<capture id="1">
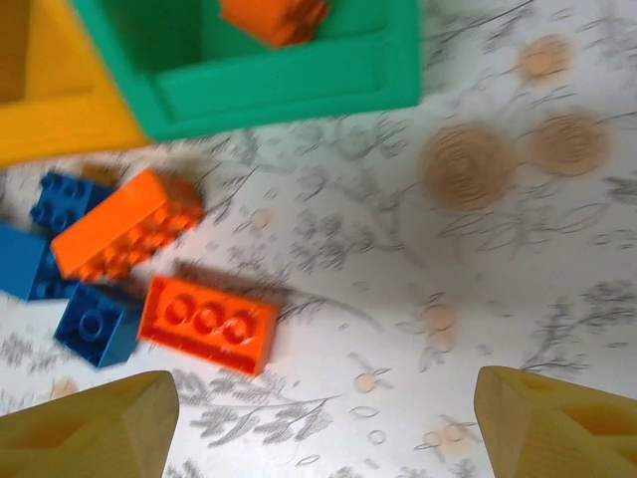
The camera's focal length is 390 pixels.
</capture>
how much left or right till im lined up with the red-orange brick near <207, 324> 2.1 in left
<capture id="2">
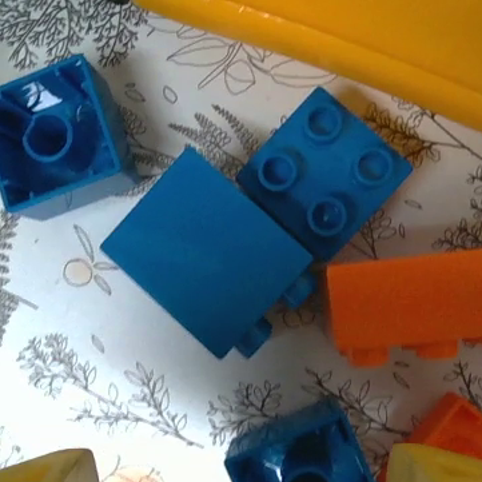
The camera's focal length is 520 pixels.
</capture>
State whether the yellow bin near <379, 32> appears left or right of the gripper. right
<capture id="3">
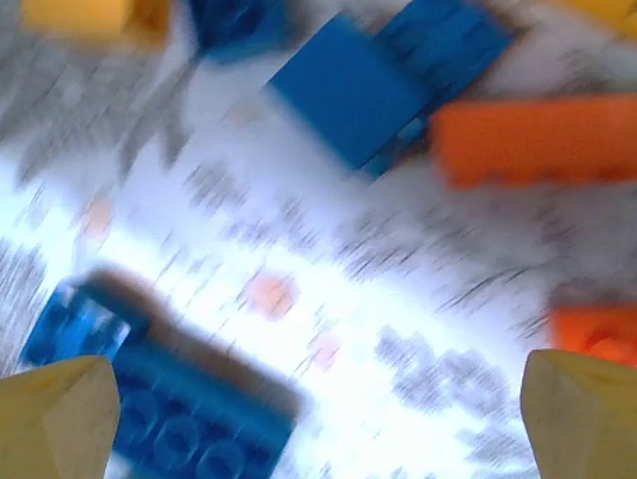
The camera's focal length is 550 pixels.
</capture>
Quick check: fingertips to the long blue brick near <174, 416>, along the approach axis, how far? 2.3 in
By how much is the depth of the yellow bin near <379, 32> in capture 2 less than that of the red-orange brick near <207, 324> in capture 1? 2.8 in
